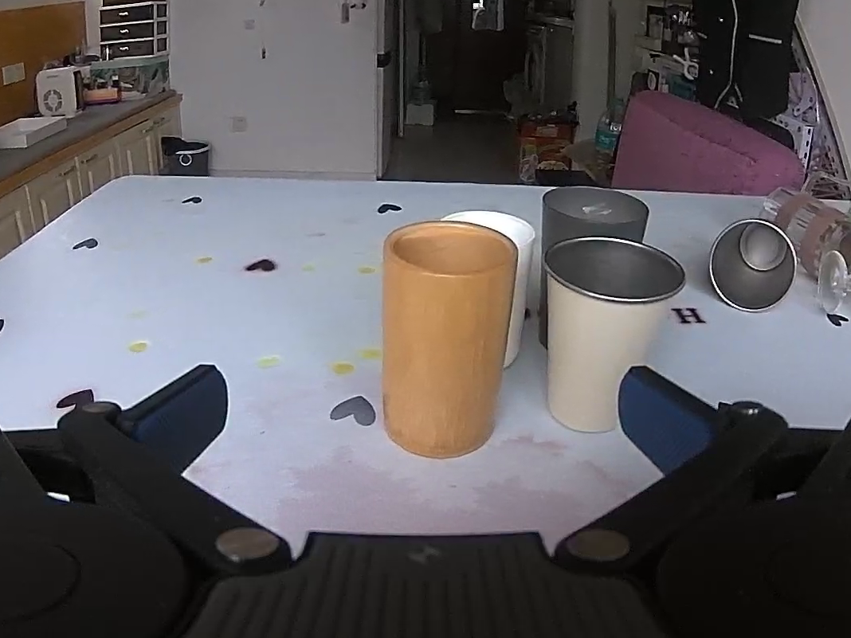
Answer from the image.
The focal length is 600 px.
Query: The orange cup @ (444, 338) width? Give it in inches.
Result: 2.4
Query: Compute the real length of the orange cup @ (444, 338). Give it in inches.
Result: 4.9
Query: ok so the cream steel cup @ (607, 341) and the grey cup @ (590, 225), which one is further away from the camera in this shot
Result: grey cup
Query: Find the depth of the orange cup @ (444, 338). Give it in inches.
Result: 10.7
